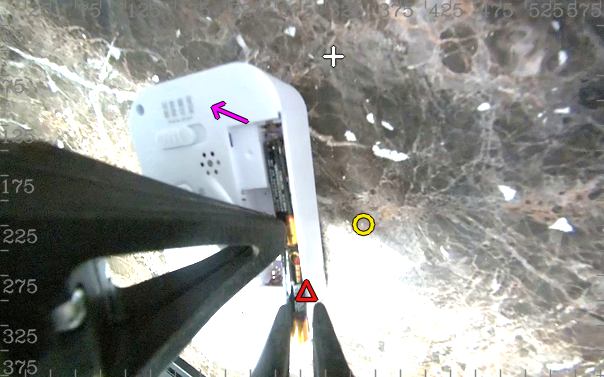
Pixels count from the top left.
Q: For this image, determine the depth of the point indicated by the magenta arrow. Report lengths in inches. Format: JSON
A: {"value_in": 3.2}
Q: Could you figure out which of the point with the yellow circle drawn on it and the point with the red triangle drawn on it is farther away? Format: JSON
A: {"value": "point with the yellow circle drawn on it"}
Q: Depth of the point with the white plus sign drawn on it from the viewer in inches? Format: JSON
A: {"value_in": 4.3}
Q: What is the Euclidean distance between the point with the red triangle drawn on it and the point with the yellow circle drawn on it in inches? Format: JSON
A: {"value_in": 2.0}
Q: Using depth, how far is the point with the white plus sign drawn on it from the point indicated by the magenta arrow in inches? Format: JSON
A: {"value_in": 2.7}
